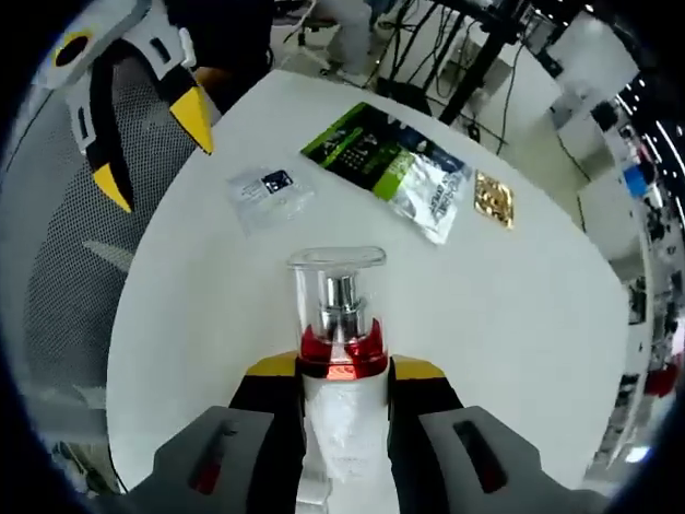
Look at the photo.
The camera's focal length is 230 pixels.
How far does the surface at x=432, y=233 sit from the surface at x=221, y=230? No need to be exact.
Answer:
~7 in
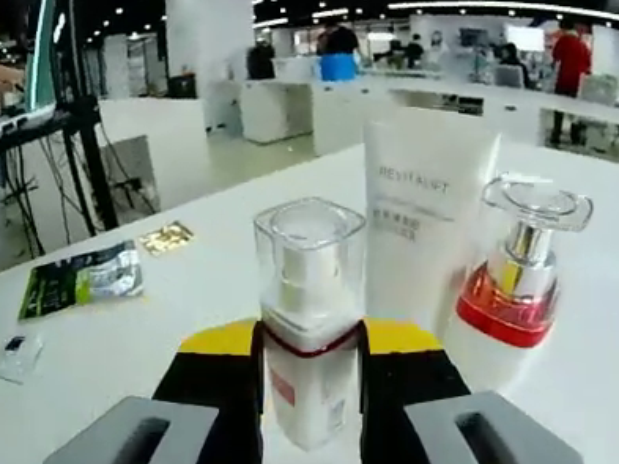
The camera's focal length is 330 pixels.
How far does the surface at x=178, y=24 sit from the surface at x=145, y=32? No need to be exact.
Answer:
~47 in
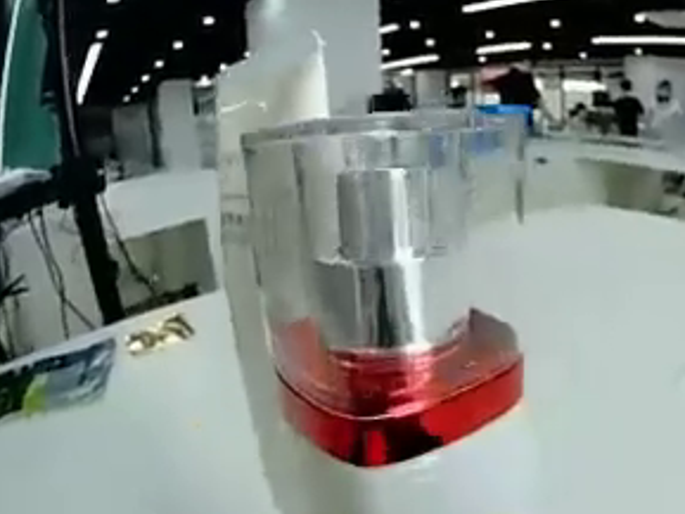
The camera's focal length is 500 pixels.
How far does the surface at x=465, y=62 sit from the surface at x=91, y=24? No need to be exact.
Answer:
~164 in
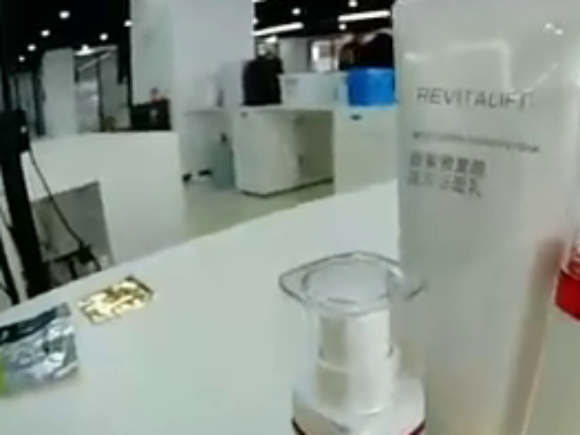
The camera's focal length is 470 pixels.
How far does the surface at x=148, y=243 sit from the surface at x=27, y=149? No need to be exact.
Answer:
~57 in
